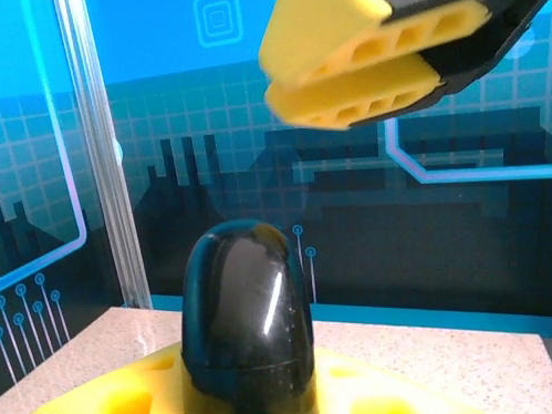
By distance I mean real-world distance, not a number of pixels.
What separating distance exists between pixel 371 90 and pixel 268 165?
1.794ft

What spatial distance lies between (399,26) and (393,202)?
563 millimetres

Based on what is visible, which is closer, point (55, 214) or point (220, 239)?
point (220, 239)

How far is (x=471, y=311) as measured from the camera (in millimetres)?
673

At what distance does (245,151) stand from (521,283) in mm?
459

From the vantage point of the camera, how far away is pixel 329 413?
0.208 feet

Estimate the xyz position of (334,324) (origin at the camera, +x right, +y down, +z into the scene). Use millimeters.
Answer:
(89, 181, 666)

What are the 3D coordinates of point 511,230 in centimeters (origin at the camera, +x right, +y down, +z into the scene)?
(33.1, 3.4, 62.2)

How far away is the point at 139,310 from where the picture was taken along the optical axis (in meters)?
0.781

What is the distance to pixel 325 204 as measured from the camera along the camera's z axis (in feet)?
2.278

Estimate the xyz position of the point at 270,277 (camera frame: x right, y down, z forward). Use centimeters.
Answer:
(-0.1, 1.1, 6.6)

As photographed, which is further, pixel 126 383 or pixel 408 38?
pixel 408 38

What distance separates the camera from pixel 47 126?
675 mm

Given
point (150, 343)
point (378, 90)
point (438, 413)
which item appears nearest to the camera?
point (438, 413)

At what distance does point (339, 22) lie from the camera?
0.115 m

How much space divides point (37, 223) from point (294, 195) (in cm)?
41.1

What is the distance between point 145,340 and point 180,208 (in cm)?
23.7

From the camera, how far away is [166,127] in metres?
0.738

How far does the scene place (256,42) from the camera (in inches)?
25.54

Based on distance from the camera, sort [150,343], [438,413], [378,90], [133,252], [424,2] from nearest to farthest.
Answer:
1. [438,413]
2. [424,2]
3. [378,90]
4. [150,343]
5. [133,252]

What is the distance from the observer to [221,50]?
668 mm

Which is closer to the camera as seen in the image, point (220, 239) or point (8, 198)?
point (220, 239)
